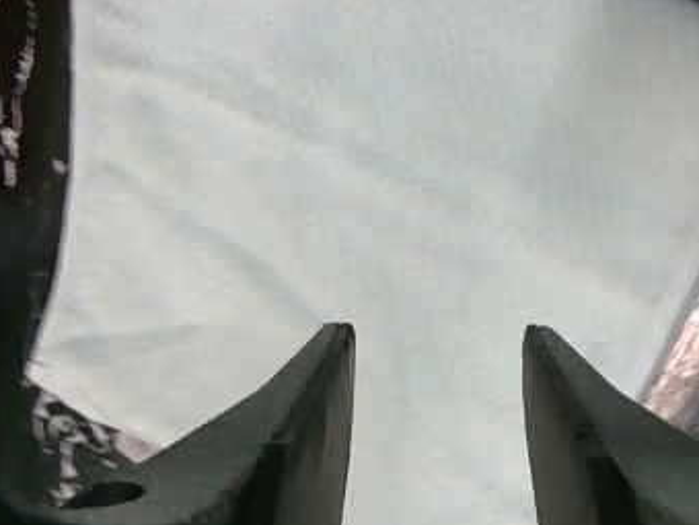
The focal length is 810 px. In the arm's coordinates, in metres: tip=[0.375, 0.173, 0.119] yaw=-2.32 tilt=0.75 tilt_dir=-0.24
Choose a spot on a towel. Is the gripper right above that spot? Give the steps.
Towel: at (377, 108)
Spot straight below the gripper: (586, 223)
Gap right in the image ≈ -0.071 m
Gap up in the image ≈ 0.034 m
Image right, in the arm's axes = (cos(yaw), sin(yaw)) = (cos(-2.32), sin(-2.32)) = (-0.681, -0.732)
Image up, in the arm's axes = (-sin(yaw), cos(yaw)) = (0.732, -0.681)
Move = gap right × image right + gap up × image up = -0.071 × (-0.681, -0.732) + 0.034 × (0.732, -0.681) = (0.073, 0.029) m
Target = tip + move = (0.375, 0.173) + (0.073, 0.029) = (0.448, 0.202) m
Distance to move = √(0.073² + 0.029²) = 0.079 m
Lined up (within 0.02 m)? 0.079 ≥ 0.02, so no
